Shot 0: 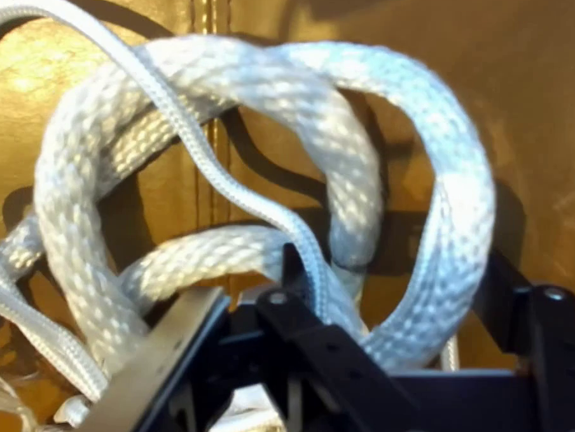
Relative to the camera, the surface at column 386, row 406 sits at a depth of 8 cm.
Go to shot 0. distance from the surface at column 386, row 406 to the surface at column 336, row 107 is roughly 9 cm
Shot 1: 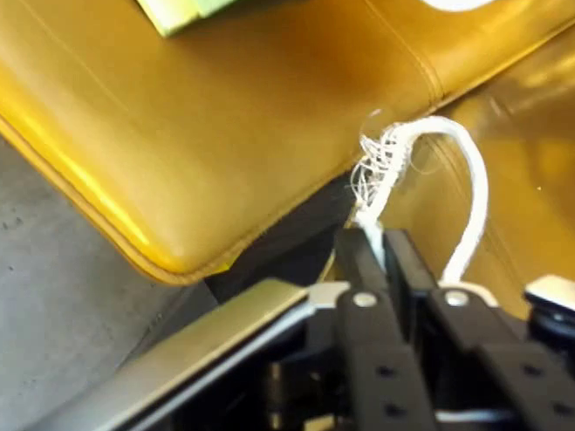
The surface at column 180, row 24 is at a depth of 31 cm.
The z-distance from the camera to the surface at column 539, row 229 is 49 cm.
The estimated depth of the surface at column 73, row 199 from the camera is 27 cm.
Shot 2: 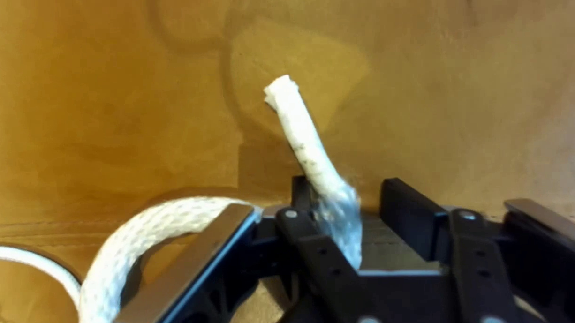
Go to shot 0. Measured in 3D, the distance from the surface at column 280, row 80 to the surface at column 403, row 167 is 5 cm.
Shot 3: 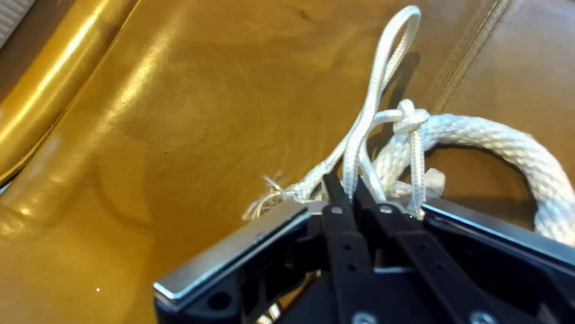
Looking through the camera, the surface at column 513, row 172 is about 21 cm away.
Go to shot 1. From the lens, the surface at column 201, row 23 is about 34 cm away.
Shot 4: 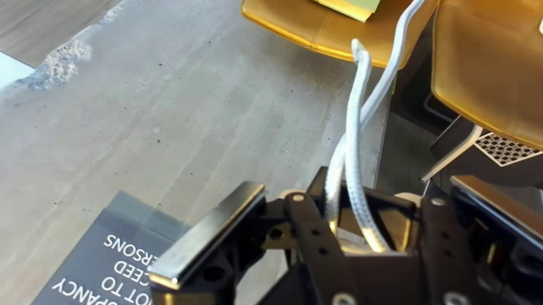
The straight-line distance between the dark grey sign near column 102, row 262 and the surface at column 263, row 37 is 64 cm.
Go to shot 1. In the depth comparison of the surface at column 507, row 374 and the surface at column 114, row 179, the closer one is the surface at column 507, row 374.
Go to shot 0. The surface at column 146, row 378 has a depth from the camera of 9 cm.
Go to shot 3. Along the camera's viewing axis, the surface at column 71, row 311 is 21 cm out.
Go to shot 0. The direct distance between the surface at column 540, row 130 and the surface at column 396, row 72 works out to 6 cm.
